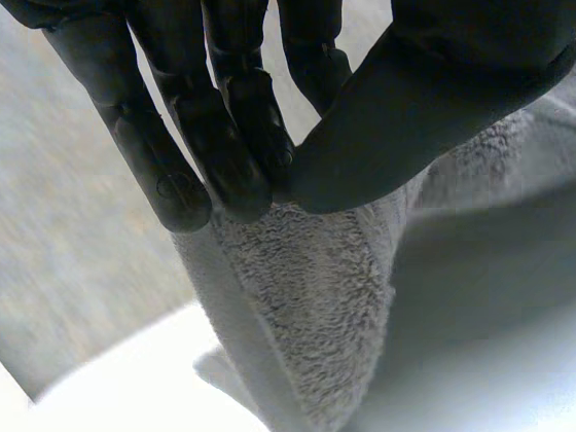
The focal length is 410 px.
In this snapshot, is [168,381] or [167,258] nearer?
[168,381]

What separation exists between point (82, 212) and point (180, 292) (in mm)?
185

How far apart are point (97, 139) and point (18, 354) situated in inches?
12.95

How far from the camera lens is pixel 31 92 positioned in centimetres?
54.5

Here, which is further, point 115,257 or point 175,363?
point 115,257

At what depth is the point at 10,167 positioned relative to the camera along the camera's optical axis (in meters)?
0.548

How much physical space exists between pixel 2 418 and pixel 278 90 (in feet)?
1.919

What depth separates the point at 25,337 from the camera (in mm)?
574

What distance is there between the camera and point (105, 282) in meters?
0.599

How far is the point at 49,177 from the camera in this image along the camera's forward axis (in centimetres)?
56.3

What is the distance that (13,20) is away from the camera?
53.0 cm

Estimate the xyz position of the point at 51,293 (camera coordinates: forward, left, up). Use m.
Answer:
(0.579, 0.341, -0.112)

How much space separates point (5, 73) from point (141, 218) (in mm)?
254

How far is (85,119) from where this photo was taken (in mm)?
568

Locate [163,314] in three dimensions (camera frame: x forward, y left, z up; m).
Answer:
(0.626, 0.195, -0.154)

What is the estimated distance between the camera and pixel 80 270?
23.12 inches

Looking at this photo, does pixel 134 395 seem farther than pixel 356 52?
No

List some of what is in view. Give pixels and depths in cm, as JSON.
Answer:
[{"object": "tabletop", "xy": [117, 421], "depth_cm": 42.3}]
